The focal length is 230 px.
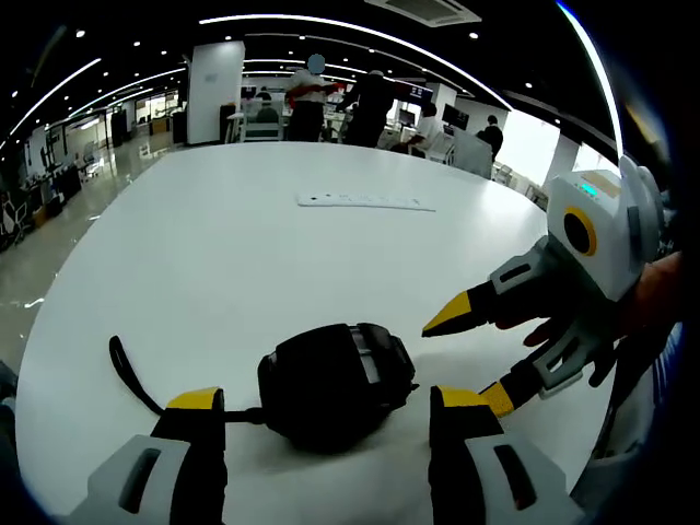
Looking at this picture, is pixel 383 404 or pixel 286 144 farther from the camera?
pixel 286 144

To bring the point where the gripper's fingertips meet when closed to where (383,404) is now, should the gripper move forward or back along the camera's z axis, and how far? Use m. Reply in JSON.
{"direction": "back", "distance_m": 0.027}

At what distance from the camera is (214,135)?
3725 mm

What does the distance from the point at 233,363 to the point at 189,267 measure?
5.22 inches

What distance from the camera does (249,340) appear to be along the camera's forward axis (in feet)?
0.586

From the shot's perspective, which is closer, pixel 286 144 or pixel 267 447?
pixel 267 447

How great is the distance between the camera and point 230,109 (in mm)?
3408

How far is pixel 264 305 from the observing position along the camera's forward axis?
0.208 metres

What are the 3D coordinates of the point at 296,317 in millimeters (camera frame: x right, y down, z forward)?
(-37, 36, 205)

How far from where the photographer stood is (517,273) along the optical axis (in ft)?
0.471

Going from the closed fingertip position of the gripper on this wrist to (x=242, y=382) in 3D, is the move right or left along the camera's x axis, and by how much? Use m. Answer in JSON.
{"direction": "left", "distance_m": 0.076}

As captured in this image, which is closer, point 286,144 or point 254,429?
point 254,429

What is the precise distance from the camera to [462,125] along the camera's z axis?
303.6 cm

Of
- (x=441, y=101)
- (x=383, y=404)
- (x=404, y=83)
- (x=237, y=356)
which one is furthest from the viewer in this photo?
(x=441, y=101)

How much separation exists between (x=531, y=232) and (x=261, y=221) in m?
0.804

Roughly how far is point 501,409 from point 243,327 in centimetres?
20.3

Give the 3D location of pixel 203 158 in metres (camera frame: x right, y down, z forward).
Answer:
(-0.393, -0.350, 0.533)

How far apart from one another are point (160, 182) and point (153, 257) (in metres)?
0.315

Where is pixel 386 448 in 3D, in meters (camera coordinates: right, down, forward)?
(0.034, 0.122, 0.130)

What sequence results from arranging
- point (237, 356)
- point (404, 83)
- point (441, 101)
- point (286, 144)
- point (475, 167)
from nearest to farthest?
point (237, 356)
point (286, 144)
point (475, 167)
point (404, 83)
point (441, 101)

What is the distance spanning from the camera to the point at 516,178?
3.637 meters

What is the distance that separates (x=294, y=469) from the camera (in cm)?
11.2

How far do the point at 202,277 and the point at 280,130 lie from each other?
281.8cm

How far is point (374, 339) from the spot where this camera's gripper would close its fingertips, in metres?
0.035

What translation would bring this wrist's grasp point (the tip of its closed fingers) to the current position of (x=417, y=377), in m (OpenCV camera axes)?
(0.064, 0.027, 0.061)

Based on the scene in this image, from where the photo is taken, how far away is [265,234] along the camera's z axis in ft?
0.951

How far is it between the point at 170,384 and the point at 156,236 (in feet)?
0.736
